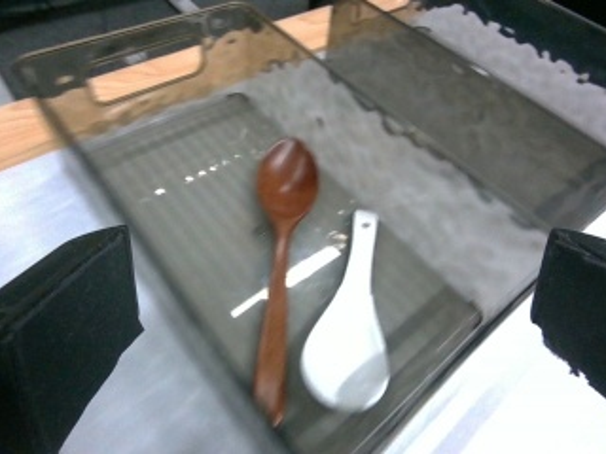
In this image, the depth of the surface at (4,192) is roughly 10.1 inches.
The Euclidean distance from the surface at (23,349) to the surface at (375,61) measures 13.0 inches.
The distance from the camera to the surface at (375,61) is 13.1 inches.
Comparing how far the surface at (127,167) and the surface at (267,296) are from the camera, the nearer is the surface at (267,296).
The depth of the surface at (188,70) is 12.4 inches.
